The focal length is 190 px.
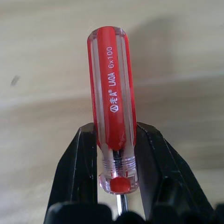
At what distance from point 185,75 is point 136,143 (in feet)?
0.193

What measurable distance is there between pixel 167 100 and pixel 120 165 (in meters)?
0.053

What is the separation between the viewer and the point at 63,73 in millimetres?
126

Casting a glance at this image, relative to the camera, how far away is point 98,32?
0.095 m

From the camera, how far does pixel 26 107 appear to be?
0.414ft

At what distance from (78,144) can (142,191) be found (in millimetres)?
37

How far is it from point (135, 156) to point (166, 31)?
85 millimetres

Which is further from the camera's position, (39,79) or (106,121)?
(39,79)

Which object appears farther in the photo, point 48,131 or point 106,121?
point 48,131

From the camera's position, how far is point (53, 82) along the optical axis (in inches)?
4.98

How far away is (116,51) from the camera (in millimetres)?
94

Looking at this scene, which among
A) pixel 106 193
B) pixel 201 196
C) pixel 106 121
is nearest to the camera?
pixel 201 196

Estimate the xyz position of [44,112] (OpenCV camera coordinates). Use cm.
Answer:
(-4.7, 0.1, 12.5)

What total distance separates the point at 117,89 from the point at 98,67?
0.016m

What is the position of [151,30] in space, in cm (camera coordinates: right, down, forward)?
(2.6, -5.5, 12.5)

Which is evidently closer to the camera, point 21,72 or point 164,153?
point 164,153

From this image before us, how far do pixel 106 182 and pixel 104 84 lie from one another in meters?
0.051

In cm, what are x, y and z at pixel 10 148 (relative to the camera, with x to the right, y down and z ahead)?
(-7.3, 2.6, 12.6)

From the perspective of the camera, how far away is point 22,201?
0.122 m

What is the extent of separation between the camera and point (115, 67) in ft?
0.307

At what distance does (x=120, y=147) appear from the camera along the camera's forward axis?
0.307ft

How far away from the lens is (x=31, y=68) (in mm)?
129

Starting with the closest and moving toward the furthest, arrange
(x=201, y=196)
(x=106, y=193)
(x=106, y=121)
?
(x=201, y=196)
(x=106, y=121)
(x=106, y=193)
